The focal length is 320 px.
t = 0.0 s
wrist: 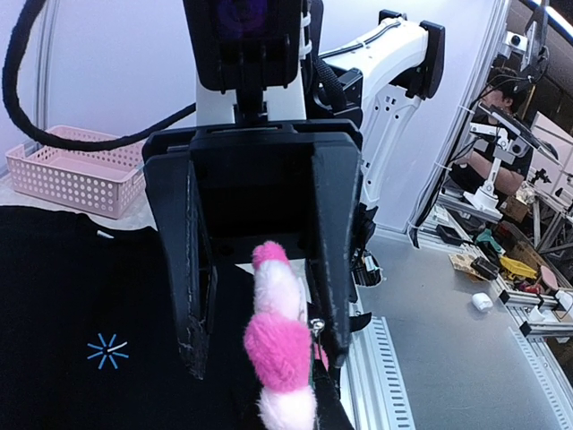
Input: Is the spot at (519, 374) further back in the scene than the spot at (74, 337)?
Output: Yes
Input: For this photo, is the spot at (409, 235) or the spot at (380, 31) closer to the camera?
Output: The spot at (380, 31)
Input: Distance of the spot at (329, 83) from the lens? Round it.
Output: 22 centimetres
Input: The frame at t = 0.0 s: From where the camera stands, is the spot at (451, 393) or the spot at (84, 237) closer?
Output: The spot at (451, 393)
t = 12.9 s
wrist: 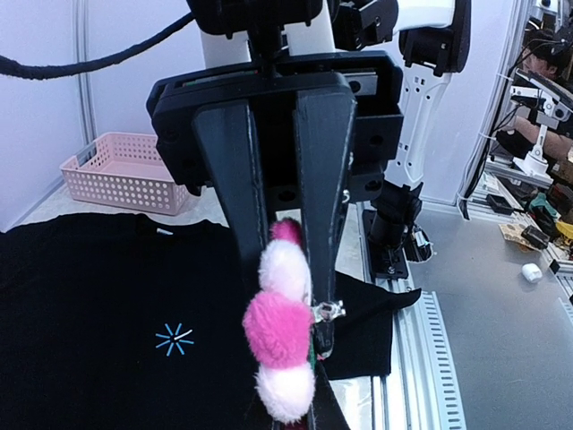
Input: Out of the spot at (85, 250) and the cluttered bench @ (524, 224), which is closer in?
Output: The spot at (85, 250)
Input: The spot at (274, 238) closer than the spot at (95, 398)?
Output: Yes
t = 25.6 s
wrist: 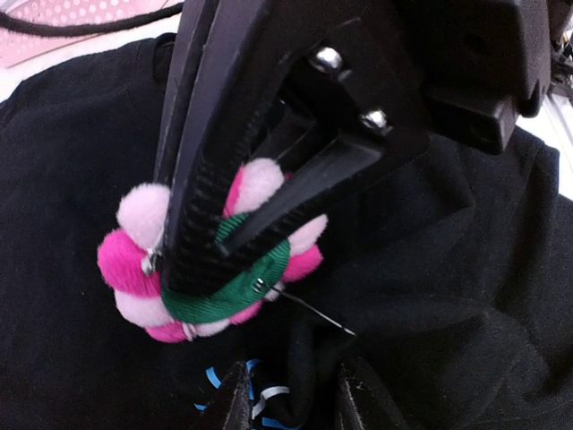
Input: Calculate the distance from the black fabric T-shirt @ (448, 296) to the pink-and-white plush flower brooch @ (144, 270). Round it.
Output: 12 centimetres
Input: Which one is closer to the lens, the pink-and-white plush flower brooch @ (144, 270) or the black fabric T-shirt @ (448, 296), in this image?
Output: The pink-and-white plush flower brooch
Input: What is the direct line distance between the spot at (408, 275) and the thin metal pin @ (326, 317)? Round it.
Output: 4 centimetres
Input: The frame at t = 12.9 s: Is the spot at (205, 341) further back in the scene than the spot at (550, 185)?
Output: No
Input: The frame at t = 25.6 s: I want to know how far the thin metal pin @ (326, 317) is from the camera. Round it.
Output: 12 centimetres
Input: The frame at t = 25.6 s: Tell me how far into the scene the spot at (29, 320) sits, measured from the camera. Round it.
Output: 13 centimetres
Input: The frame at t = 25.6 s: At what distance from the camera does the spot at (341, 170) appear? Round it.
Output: 8 centimetres
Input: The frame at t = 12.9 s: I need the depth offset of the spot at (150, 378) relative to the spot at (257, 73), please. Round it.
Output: 22 centimetres
